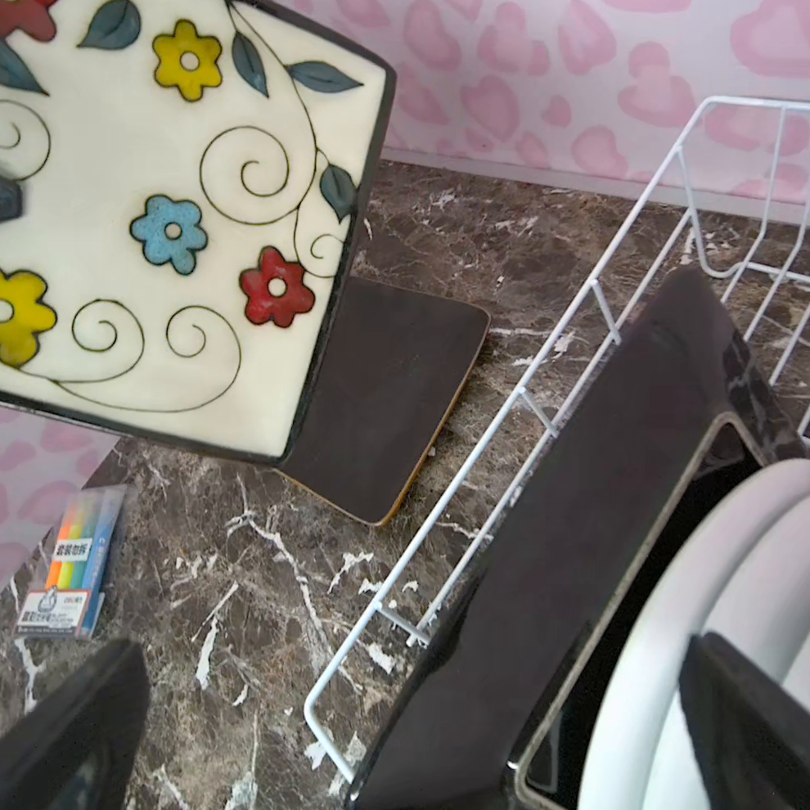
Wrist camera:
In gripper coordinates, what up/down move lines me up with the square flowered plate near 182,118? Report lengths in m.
Up 0.062 metres.

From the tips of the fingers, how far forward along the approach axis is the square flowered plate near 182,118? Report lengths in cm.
Approximately 23.6 centimetres.

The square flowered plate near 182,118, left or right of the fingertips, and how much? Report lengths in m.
Left 0.111 metres.

